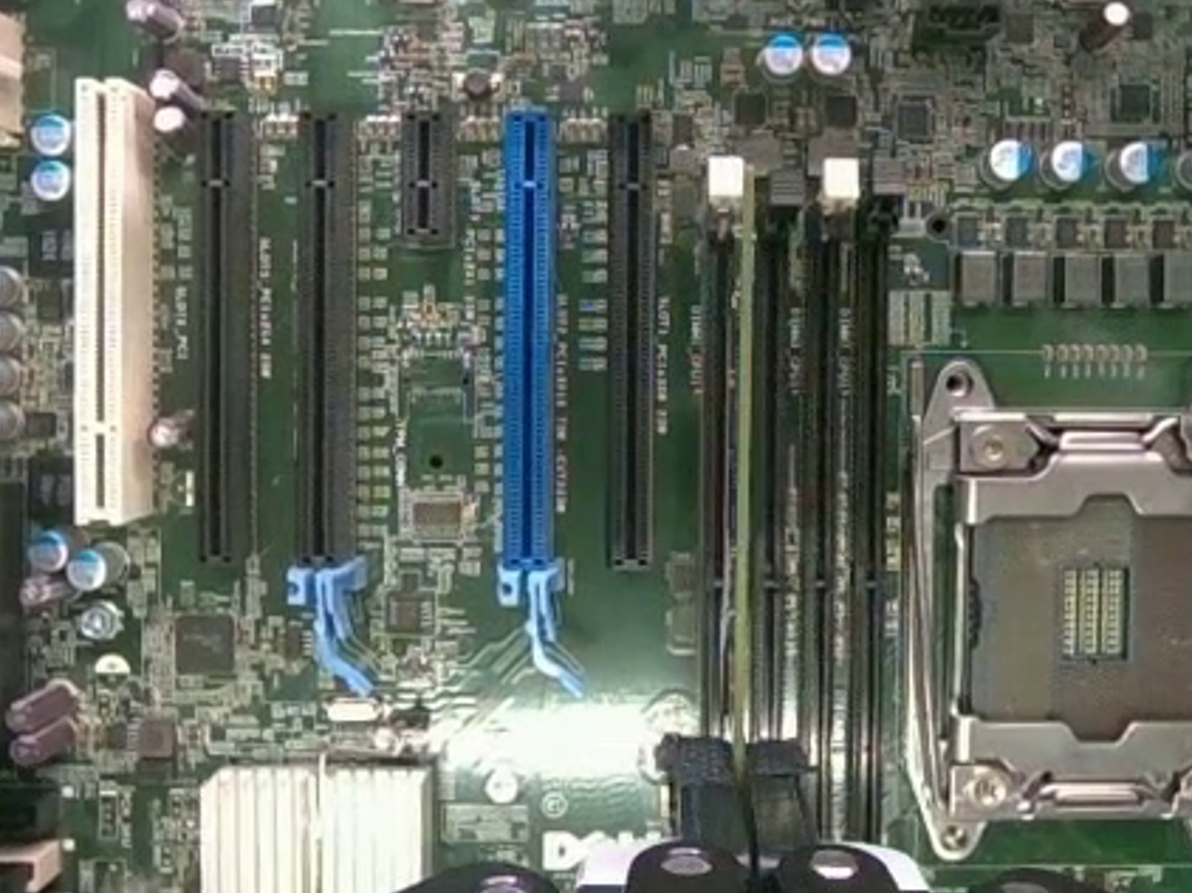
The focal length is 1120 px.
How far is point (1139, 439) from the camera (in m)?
0.23
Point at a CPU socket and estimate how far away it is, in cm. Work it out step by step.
Position in the image: (1094, 623)
Edges: (1098, 415), (1103, 819)
Apparent size = √((1103 − 1098)² + (819 − 415)²) = 404 px
Physical size ≈ 8.3 cm
Distance from the camera = focal length × physical size / apparent size = 1120 × 8.3 / 404 = 23.0 cm
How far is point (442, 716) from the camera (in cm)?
22.8
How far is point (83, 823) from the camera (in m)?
0.23
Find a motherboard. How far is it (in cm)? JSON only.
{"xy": [566, 346], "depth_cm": 22.8}
